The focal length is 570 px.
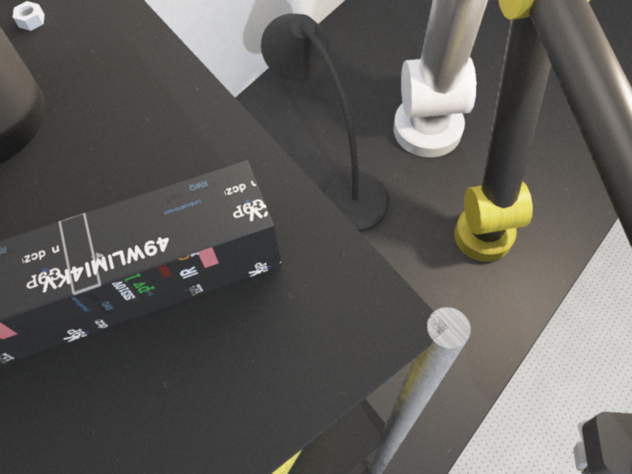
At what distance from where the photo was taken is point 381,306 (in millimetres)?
282

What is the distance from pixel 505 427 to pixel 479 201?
0.821m

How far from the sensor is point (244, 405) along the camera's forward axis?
0.858ft

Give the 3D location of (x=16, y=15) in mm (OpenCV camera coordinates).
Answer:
(-197, -146, 377)

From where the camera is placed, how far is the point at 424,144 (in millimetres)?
1040

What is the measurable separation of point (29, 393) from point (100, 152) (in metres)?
0.138

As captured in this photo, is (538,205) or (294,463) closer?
(294,463)

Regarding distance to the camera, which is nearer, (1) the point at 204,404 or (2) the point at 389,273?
(1) the point at 204,404

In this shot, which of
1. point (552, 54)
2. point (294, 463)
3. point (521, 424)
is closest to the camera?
point (294, 463)

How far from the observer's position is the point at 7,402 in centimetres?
26.6

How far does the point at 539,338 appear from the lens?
154.8cm

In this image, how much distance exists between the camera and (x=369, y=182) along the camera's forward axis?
1025 mm

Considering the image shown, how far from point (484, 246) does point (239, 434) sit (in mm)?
753

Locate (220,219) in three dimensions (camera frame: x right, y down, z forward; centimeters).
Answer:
(-4.3, -0.8, 25.9)

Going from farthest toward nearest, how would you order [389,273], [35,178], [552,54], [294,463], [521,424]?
[521,424] > [552,54] > [294,463] > [35,178] > [389,273]

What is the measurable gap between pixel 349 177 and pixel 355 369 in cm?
78.3

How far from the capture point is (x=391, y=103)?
113.3 centimetres

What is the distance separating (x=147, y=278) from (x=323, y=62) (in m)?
0.806

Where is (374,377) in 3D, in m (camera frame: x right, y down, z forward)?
(0.027, 0.065, 0.266)

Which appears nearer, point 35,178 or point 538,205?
point 35,178

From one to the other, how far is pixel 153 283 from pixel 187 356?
0.040 m

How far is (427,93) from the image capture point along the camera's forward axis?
948 mm

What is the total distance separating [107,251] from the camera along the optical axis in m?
0.253
